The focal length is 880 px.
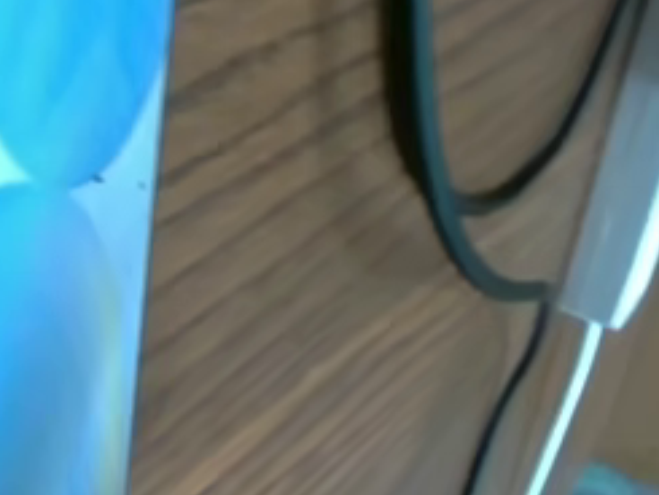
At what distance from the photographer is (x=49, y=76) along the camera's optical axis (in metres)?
0.07

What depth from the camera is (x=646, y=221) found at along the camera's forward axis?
1.130ft

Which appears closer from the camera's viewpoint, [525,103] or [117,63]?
[117,63]

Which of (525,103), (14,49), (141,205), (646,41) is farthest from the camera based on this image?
(646,41)

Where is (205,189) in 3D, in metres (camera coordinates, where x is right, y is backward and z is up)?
(-0.015, -0.106, 0.007)

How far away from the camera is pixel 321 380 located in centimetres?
15.8

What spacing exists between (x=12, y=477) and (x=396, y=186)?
0.301 feet

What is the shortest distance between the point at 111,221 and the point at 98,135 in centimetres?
1.1

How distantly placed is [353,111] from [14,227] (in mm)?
70

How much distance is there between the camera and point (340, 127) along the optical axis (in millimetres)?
131

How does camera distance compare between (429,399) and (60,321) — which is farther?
(429,399)

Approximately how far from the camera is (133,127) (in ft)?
0.28

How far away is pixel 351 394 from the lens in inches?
6.80

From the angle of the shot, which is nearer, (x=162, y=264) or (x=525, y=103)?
(x=162, y=264)

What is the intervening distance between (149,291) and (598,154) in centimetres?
21.7

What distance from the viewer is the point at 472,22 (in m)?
0.16

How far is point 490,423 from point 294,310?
0.18m

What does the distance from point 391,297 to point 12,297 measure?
0.11 meters

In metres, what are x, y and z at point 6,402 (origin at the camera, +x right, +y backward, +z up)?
(-0.030, -0.078, -0.014)

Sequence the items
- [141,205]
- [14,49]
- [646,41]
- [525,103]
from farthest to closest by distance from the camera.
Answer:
[646,41]
[525,103]
[141,205]
[14,49]

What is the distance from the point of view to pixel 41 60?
7.0cm

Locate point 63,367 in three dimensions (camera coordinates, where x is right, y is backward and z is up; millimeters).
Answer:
(-27, -86, -12)

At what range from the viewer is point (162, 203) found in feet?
0.32
